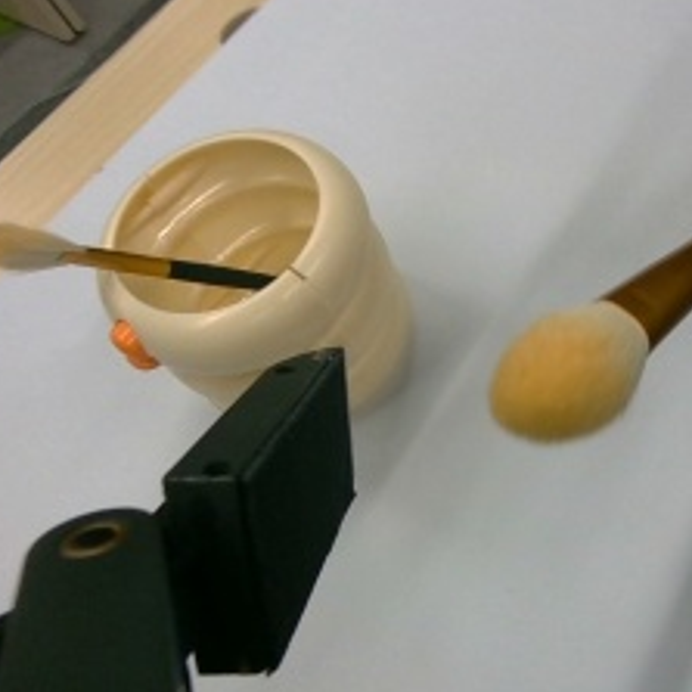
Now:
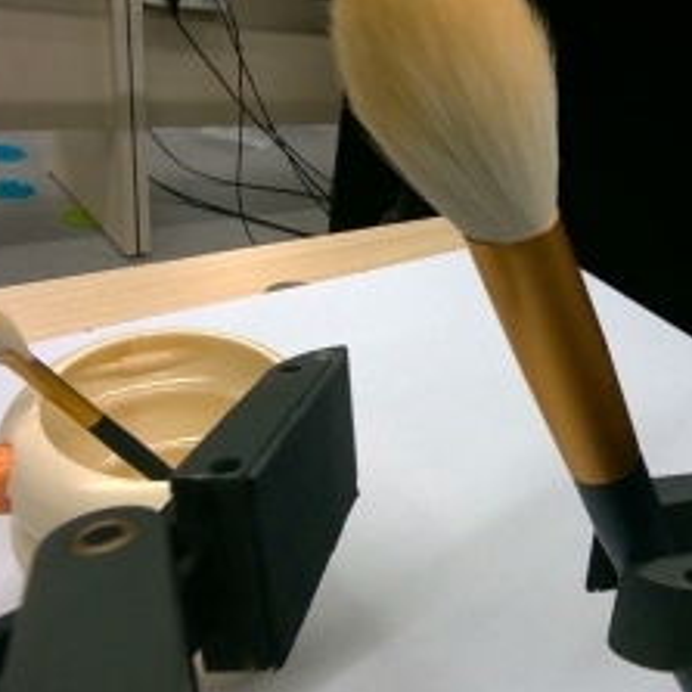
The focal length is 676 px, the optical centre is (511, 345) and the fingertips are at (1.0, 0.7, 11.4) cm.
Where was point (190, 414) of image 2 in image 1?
[235, 213]
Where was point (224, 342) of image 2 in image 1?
[219, 144]
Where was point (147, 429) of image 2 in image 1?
[208, 244]
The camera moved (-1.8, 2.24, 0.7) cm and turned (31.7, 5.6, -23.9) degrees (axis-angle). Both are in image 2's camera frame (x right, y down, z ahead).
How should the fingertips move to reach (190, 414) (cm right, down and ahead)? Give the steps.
Match in image 1: (235, 213)
Lens distortion: small
Corrected for the turn = (235, 213) rotated by (-31.7, -5.6, 23.9) degrees = (157, 466)
Parallax in y = 466 - 414 = 52 px
Pixels from centre = 466 - 345 = 121 px
Depth = (focal length × move down - pixels from centre × move ahead) / parallax = (676 × 2.24 - 121 × 0.7) / 52 = (1514.24 - 84.7) / 52 = 1429.54 / 52 = 27.5 cm
Right of the camera = (x - centre x) × depth / focal length = (190 - 511) × 27.5 / 676 = -13.1 cm
Down from the camera = (y - centre y) × depth / focal length = (414 - 345) × 27.5 / 676 = 2.8 cm
Offset = (right, down, depth) - fingertips = (-13.1, 2.8, 27.5) - (1.0, 0.7, 11.4) = (-14.1, 2.1, 16.1) cm
Between the fingers? no
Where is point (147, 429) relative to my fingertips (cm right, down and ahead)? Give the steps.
Match in image 1: (208, 244)
Lens distortion: small
Corrected for the turn = (208, 244) rotated by (-31.7, -5.6, 23.9) degrees = (110, 483)
Parallax in y = 483 - 429 = 54 px
Pixels from centre = 483 - 345 = 138 px
Depth = (focal length × move down - pixels from centre × move ahead) / parallax = (676 × 2.24 - 138 × 0.7) / 54 = (1514.24 - 96.6) / 54 = 1417.64 / 54 = 26.3 cm
Right of the camera ≈ -14.3 cm
Down from the camera ≈ 3.3 cm
Offset = (right, down, depth) - fingertips = (-14.3, 3.3, 26.3) - (1.0, 0.7, 11.4) = (-15.3, 2.6, 14.9) cm
Between the fingers? no
